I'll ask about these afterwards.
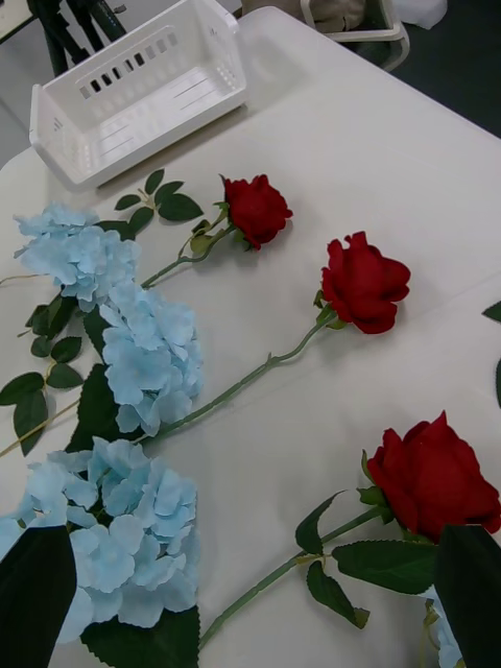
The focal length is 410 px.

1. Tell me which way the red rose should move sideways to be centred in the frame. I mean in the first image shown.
Left
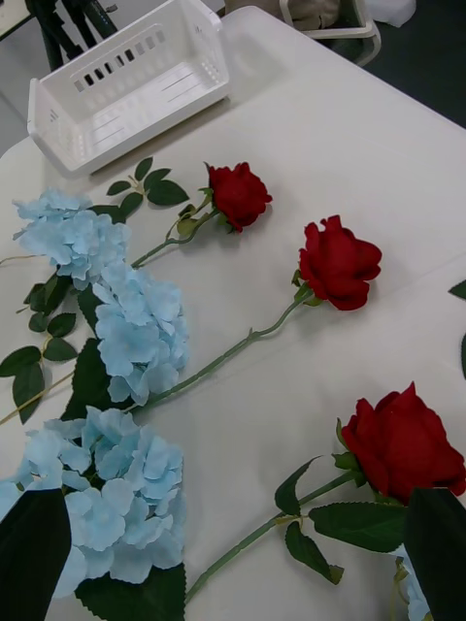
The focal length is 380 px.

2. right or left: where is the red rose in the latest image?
Right
